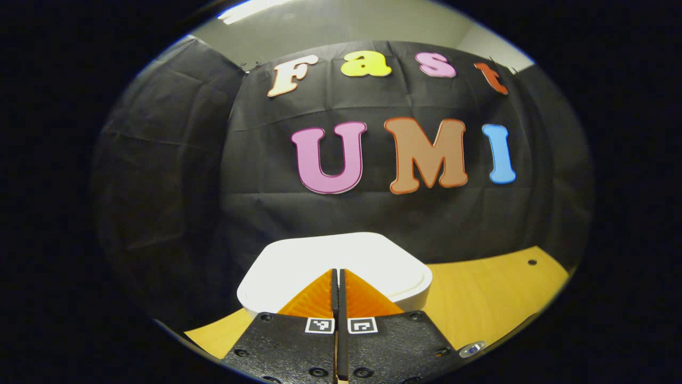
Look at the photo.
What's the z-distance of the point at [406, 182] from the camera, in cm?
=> 56.2 cm
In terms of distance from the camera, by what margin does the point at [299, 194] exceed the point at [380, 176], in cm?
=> 9.2 cm
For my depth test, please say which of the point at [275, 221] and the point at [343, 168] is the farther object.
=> the point at [275, 221]
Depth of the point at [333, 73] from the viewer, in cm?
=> 58.9 cm
